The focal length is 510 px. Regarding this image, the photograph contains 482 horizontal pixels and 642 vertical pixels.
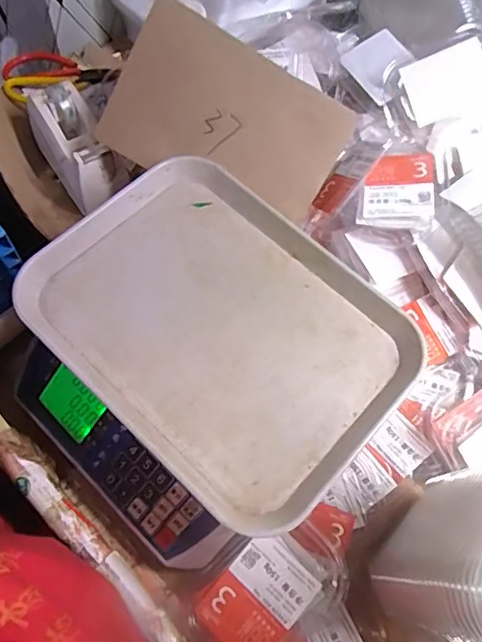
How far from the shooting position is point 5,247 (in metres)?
0.471

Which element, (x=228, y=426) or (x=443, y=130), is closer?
(x=228, y=426)

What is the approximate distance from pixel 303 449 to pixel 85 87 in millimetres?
510

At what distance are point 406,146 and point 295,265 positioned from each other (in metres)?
0.194

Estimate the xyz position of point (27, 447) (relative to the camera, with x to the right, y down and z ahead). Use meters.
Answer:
(-0.186, 0.111, 0.432)

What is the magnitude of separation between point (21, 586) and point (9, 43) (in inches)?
25.78

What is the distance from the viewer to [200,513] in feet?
1.238

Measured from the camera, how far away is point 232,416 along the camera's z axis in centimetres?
37.7

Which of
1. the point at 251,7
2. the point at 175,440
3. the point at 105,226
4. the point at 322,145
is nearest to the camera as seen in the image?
the point at 175,440

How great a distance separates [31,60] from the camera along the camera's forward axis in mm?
633

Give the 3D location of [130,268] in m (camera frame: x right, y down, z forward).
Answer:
(-0.093, -0.044, 0.424)

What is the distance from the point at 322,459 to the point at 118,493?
16.6 centimetres

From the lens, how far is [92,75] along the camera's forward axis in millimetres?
620

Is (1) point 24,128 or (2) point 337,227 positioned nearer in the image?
(2) point 337,227

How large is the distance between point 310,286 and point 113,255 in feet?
0.554

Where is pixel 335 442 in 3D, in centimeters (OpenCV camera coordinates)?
(6.9, 9.0, 37.4)

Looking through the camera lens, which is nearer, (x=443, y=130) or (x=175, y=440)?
(x=175, y=440)

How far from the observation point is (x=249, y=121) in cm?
48.4

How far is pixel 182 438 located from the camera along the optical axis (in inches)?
14.46

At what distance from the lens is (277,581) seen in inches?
14.97

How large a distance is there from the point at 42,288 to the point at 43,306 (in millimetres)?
15

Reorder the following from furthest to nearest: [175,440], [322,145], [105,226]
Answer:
[322,145] > [105,226] > [175,440]

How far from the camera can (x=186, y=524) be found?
1.256 feet
